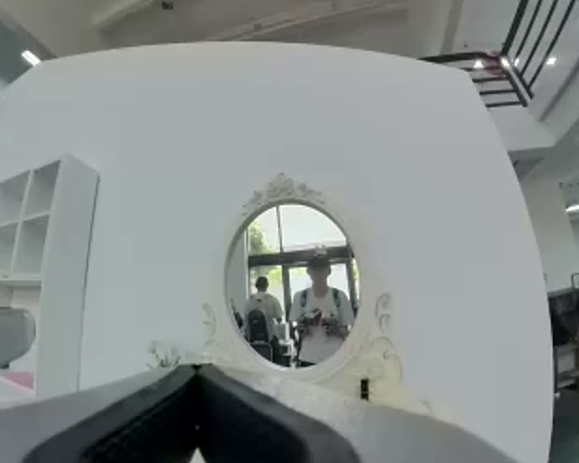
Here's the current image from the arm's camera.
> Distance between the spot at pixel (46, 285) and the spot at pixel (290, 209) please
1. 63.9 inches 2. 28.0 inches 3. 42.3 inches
3. 42.3 inches
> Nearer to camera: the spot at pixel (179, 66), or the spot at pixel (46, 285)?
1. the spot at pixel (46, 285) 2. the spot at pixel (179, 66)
1. the spot at pixel (46, 285)
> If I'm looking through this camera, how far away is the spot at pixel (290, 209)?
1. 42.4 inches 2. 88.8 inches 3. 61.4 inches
1. 42.4 inches
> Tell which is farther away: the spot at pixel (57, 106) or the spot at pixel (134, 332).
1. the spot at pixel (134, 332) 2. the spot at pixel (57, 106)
2. the spot at pixel (57, 106)
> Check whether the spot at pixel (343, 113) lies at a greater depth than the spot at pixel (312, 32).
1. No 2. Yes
1. No
